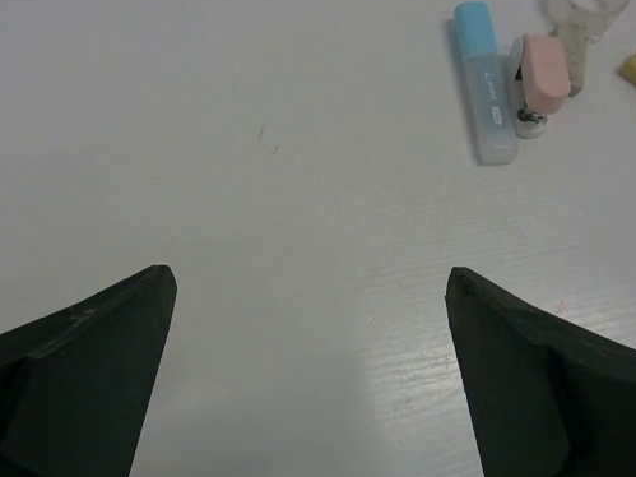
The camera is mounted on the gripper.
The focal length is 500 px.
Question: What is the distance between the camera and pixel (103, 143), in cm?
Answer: 30.9 cm

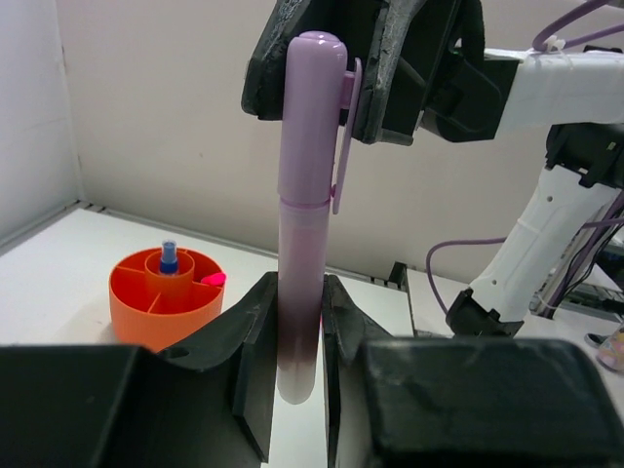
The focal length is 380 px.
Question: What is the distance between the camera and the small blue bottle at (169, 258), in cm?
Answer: 47.3 cm

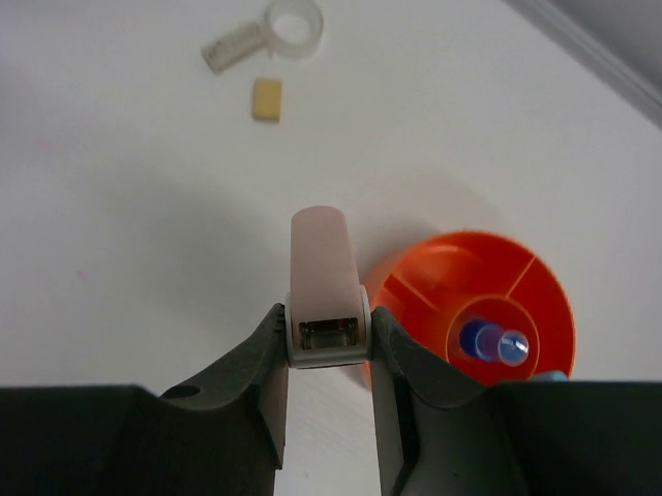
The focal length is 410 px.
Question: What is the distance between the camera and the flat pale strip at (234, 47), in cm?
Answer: 34.0 cm

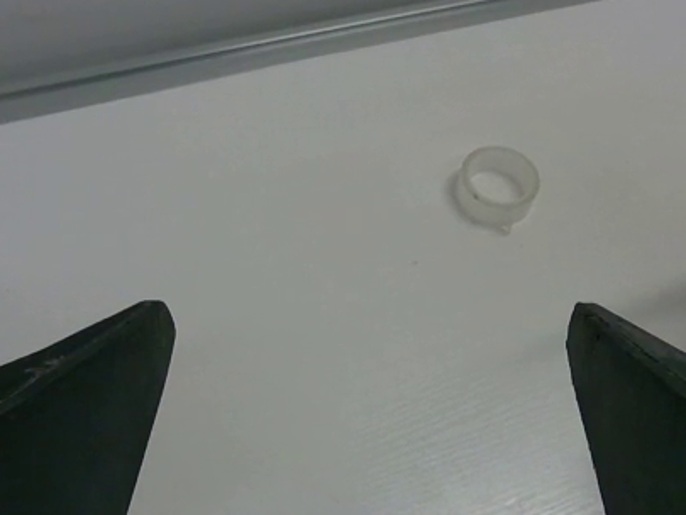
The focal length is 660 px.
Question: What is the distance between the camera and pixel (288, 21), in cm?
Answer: 53.2 cm

